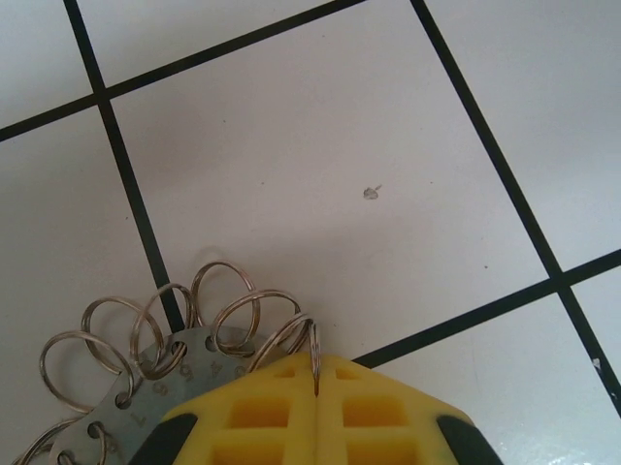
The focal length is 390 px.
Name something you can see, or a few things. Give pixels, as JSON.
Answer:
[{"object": "keyring", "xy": [147, 339]}]

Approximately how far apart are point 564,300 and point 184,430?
9.7cm

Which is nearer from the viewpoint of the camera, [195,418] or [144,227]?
[195,418]

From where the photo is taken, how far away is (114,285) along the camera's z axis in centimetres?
10.6

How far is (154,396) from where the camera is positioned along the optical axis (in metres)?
0.10

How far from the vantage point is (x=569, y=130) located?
10.8 centimetres

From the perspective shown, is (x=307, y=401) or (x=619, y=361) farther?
(x=619, y=361)

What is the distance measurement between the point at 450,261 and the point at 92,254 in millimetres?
100

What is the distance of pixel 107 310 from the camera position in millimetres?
105

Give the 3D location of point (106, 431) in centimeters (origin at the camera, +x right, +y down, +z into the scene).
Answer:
(-5.2, 5.0, 9.7)

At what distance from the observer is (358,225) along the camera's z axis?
10.6 centimetres

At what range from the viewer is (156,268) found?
0.349 feet

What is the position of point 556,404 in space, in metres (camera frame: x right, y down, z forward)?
(0.063, 0.043, 0.097)

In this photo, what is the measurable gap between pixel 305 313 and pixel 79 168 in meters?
0.08

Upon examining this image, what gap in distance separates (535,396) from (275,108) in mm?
105

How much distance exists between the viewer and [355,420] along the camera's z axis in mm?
74

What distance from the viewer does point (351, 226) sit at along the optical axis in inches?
4.18
